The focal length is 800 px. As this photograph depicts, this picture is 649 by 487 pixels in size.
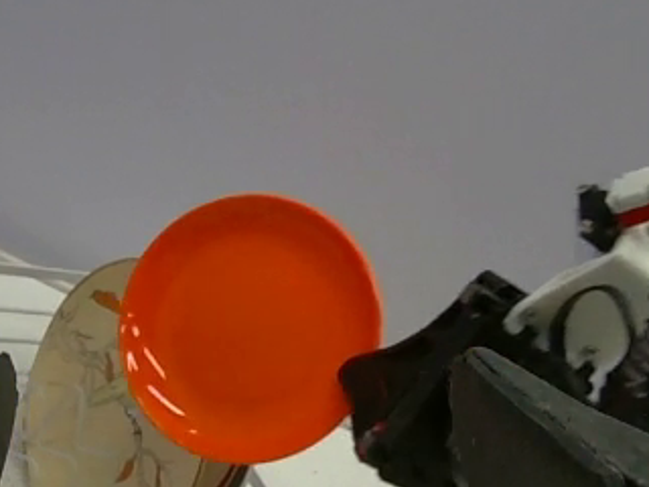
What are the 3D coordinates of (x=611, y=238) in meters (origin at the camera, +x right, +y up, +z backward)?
(0.111, 0.002, -0.316)

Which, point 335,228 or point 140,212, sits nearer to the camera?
point 335,228

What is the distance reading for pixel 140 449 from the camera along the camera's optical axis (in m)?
0.505

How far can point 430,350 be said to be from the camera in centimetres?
33.9

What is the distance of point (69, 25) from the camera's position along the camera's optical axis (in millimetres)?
690

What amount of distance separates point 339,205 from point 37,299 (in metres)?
0.306

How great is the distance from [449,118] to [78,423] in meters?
0.427

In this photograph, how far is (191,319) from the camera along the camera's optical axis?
1.487 ft

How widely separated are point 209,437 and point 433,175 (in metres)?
0.422

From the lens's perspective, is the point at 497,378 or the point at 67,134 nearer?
the point at 497,378

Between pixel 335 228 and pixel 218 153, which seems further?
pixel 218 153

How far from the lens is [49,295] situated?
75.7cm

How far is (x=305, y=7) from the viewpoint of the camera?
0.694 m

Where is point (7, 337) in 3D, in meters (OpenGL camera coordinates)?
(-0.278, -0.082, -0.671)

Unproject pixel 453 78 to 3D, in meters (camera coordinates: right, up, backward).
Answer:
(0.114, 0.148, -0.730)

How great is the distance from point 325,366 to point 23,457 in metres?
0.271

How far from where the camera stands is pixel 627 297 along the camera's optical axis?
313 mm

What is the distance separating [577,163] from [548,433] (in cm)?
71.1

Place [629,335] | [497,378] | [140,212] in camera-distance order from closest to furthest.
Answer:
[497,378]
[629,335]
[140,212]

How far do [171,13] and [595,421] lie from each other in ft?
2.125

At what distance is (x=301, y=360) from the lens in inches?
17.27

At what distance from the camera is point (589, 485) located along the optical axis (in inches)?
3.63

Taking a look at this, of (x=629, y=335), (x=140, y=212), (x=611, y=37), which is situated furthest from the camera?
(x=140, y=212)
